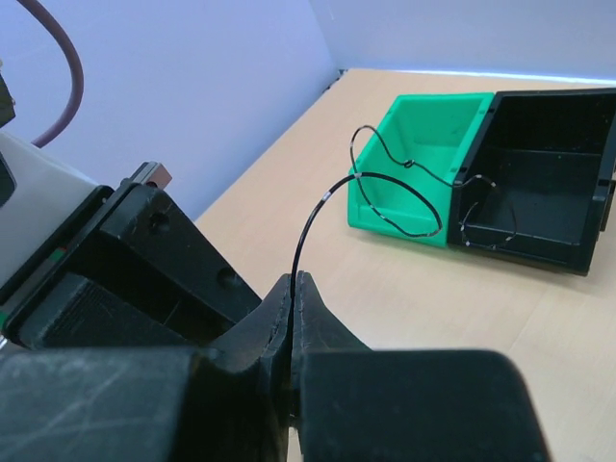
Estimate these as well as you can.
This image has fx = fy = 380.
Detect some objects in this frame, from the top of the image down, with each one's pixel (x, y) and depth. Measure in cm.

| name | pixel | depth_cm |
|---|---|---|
| green plastic bin | [437, 132] | 49.6 |
| black plastic bin | [551, 156] | 42.6 |

